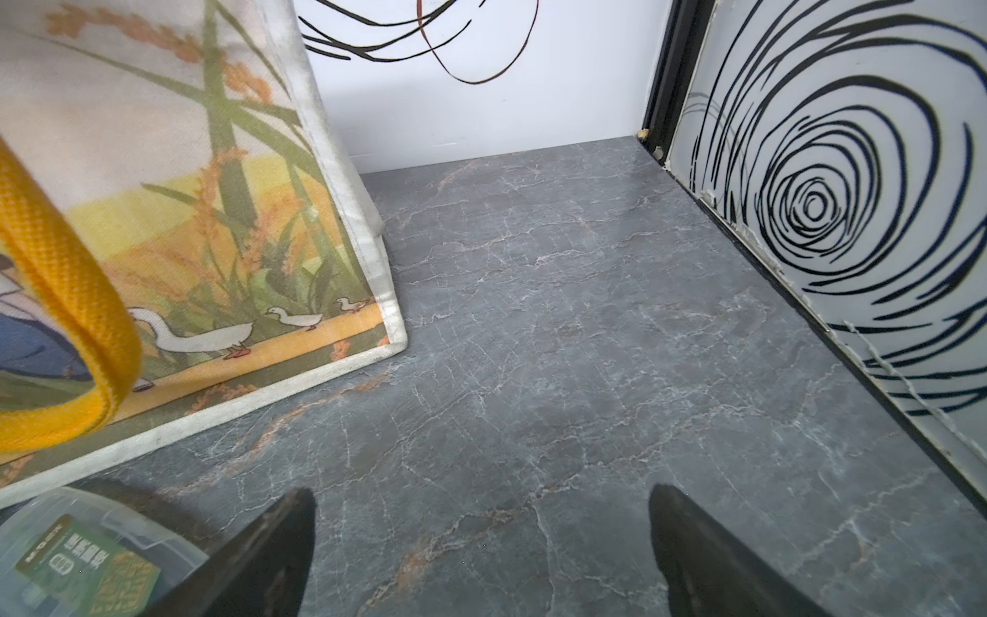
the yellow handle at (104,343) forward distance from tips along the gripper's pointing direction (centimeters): 3.7
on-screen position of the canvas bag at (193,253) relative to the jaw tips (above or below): above
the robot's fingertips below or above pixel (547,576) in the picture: above
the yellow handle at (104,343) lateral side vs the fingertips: left
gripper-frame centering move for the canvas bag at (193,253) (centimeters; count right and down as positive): (-13.6, -3.7)
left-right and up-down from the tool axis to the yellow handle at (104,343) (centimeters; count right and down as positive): (-13.2, -2.4)
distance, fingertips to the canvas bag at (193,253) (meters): 0.168
